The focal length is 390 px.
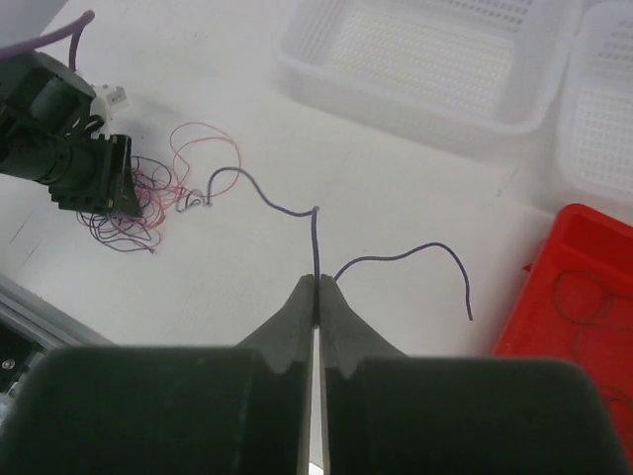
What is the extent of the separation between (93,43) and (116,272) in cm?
42.3

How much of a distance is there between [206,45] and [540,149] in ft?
1.817

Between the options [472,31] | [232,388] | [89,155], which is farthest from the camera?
[472,31]

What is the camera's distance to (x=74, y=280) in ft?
1.755

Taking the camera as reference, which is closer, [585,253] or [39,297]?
[585,253]

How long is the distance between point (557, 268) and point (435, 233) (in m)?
0.157

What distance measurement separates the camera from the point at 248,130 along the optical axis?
59.8 cm

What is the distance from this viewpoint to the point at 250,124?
0.601m

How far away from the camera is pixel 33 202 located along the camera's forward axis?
0.575 metres

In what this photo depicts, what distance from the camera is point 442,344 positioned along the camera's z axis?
0.486 m

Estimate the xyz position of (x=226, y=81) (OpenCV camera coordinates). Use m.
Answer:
(-0.151, -0.254, 0.627)

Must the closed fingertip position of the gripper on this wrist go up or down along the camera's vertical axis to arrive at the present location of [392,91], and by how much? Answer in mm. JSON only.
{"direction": "up", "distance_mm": 196}

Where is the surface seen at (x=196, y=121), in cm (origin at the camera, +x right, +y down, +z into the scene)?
(-19.5, -18.4, 60.7)

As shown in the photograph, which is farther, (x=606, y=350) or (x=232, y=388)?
(x=606, y=350)

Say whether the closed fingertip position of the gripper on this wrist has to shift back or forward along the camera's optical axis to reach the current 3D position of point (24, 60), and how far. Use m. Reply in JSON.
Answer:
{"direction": "forward", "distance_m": 0.173}

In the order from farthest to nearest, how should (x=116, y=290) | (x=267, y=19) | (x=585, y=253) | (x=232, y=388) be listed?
(x=267, y=19), (x=116, y=290), (x=585, y=253), (x=232, y=388)

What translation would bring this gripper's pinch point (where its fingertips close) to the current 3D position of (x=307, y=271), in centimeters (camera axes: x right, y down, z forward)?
(-1.6, 2.8, 37.5)

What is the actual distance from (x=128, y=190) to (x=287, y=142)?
23.4cm

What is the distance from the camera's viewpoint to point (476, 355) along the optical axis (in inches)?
18.92

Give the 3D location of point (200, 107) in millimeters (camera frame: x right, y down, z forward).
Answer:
(-191, -208, 614)

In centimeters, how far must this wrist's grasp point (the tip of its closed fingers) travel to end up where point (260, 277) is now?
38.6

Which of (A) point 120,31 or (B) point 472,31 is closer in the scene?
(B) point 472,31

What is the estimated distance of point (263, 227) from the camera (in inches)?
21.57

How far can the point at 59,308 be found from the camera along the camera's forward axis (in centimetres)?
52.4

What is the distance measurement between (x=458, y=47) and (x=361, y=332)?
644 mm

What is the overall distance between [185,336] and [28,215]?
12.31 inches

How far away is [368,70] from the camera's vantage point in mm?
600
